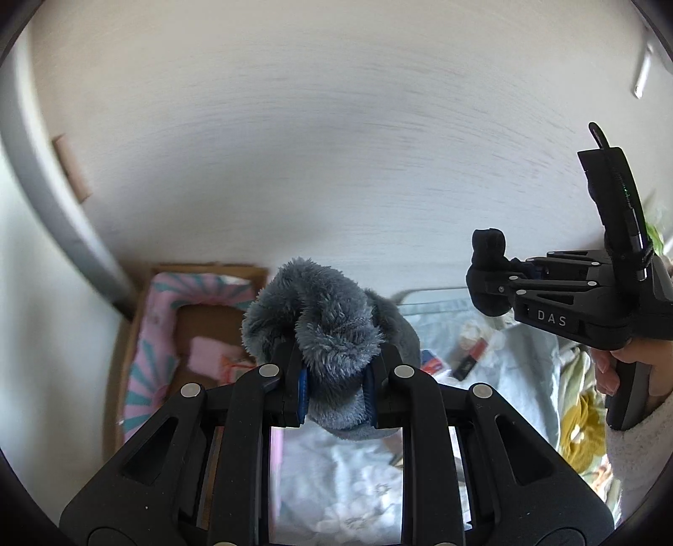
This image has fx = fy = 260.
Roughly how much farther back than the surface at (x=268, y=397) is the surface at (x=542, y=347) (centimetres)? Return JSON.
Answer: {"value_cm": 32.1}
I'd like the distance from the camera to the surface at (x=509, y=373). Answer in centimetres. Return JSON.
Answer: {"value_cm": 37.2}
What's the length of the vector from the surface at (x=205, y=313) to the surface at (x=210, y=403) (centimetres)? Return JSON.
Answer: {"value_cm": 35.7}
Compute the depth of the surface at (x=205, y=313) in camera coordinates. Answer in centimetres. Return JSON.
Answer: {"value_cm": 37.7}
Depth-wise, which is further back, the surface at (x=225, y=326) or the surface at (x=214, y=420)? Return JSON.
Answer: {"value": "surface at (x=225, y=326)"}
